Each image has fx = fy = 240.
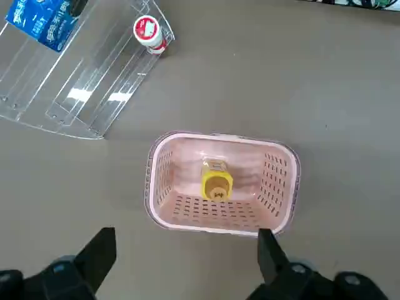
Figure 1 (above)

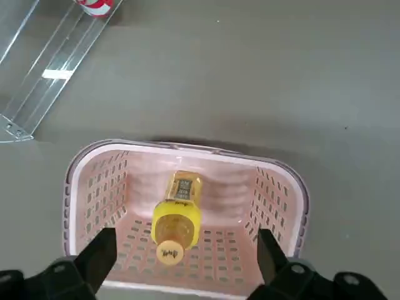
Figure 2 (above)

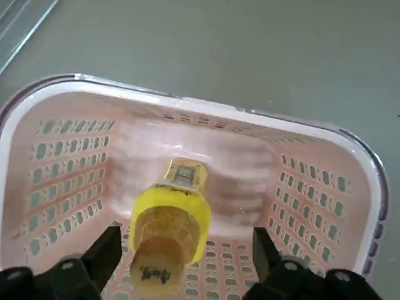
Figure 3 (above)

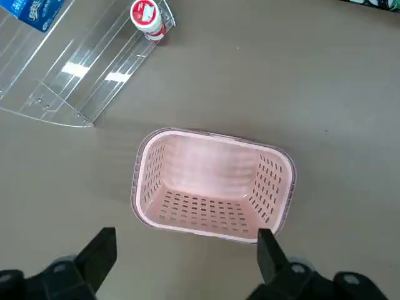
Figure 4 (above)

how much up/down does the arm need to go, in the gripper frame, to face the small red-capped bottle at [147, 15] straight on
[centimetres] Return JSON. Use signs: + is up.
{"up_cm": 26.7}

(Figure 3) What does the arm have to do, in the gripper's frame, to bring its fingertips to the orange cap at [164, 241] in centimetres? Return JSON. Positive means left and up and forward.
{"left_cm": 1.4, "up_cm": 0.0, "forward_cm": -1.2}

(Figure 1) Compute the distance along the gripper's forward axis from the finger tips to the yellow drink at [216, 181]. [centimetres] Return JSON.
{"estimate_cm": 29.6}

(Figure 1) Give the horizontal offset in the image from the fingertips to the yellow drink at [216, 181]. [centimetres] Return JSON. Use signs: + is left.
{"left_cm": -3.2}

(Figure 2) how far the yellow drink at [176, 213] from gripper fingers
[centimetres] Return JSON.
{"estimate_cm": 13.8}

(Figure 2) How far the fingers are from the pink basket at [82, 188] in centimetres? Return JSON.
{"estimate_cm": 20.0}

